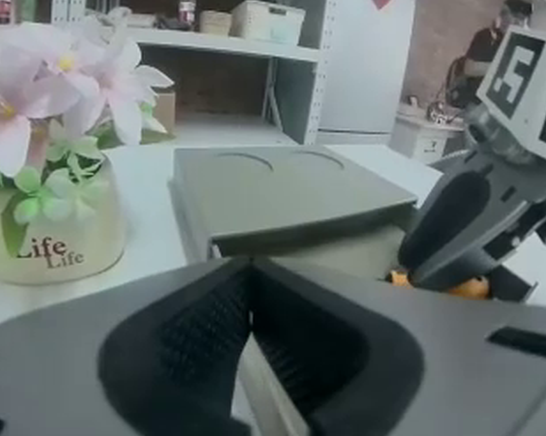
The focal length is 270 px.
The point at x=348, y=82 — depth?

43.8 inches

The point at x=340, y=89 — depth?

44.1 inches

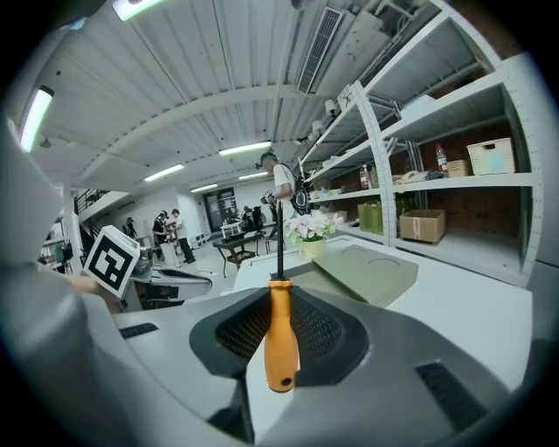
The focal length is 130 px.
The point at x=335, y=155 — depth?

90.6 inches

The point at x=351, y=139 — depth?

66.8 inches

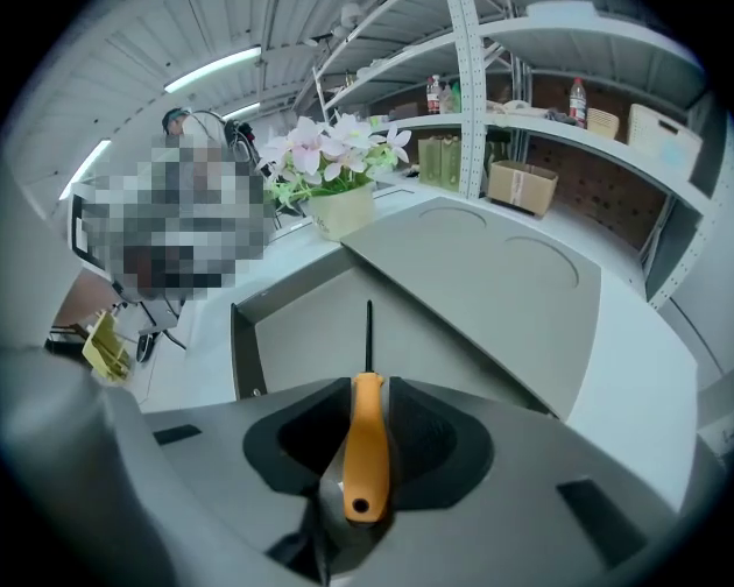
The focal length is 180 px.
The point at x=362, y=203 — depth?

10.3 inches

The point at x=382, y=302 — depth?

7.0 inches

